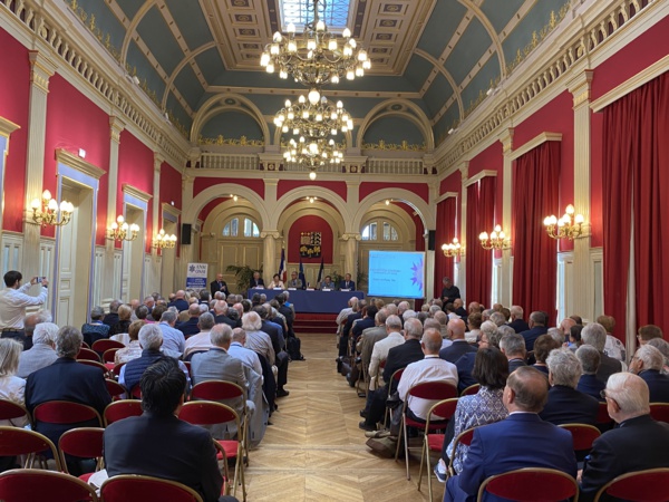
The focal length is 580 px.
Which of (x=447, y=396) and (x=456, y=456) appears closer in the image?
(x=456, y=456)

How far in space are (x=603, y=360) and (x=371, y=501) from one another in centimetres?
212

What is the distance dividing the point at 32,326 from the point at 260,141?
13.1m

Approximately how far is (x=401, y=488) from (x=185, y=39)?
480 inches

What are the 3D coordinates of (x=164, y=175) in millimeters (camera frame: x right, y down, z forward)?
(-4523, -2002, 15328)

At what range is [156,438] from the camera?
7.77 feet

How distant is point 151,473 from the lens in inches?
93.0

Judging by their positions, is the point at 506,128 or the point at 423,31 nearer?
the point at 506,128

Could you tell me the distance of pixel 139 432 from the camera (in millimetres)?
2396

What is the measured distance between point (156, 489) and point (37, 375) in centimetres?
187

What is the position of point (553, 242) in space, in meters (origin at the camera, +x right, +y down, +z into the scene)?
(3.47, -0.13, 9.12)

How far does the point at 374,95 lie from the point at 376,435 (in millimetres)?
13688

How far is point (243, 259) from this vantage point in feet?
70.6

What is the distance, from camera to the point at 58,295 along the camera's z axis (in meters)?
9.05

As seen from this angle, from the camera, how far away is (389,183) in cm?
1794

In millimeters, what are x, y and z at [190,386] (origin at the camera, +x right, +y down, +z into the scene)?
(-1133, 1063, 4523)

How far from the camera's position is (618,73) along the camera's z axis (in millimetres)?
7422

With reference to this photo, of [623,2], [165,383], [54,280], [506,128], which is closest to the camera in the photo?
[165,383]

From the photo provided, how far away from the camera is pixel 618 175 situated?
23.9 ft

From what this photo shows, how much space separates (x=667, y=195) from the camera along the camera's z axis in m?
6.24

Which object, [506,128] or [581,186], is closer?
[581,186]

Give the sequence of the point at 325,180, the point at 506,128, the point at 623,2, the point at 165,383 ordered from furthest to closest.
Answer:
the point at 325,180, the point at 506,128, the point at 623,2, the point at 165,383

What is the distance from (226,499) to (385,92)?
52.6 feet
